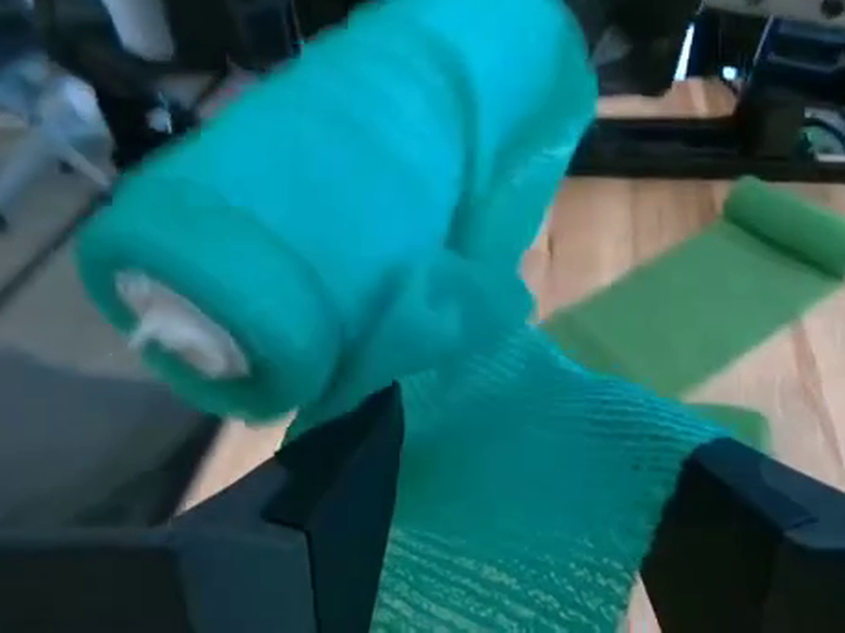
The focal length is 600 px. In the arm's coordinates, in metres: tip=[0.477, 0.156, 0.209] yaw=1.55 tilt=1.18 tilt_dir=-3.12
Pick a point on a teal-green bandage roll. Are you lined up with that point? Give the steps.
Teal-green bandage roll: at (347, 173)
Going straight down, the gripper lands: below the picture
Gap right in the picture ~ -0.021 m
Gap up in the picture ~ 0.013 m
Picture right, in the arm's axes = (cos(yaw), sin(yaw)) = (cos(1.55), sin(1.55)) = (0.021, 1.000)
Picture up, in the arm's axes = (-sin(yaw), cos(yaw)) = (-1.000, 0.021)
Move = gap right * picture right + gap up * picture up = -0.021 * (0.021, 1.000) + 0.013 * (-1.000, 0.021) = (-0.013, -0.021) m
Target = tip + move = (0.477, 0.156) + (-0.013, -0.021) = (0.464, 0.135) m
Distance to move = sqrt((-0.013)**2 + (-0.021)**2) = 0.025 m
Lined up (within 0.02 m)? 0.025 >= 0.02, so no
